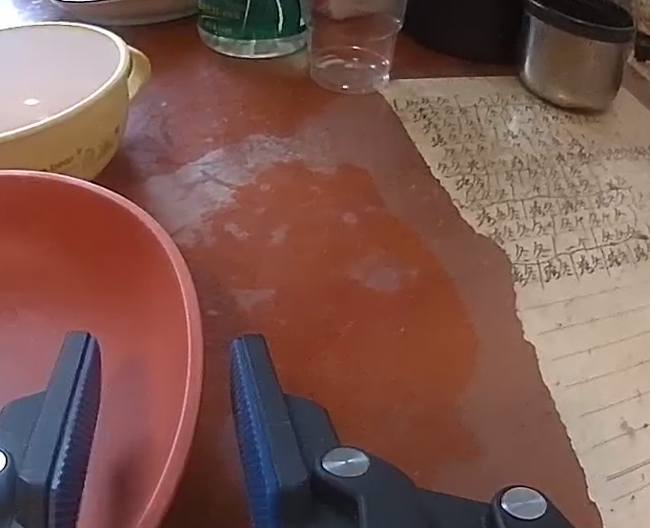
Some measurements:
range to the spot at (x=598, y=171) (cm): 26
the spot at (x=123, y=314) z distance from camera (cm): 14
distance between the spot at (x=611, y=488) and the spot at (x=598, y=171) (cm): 16
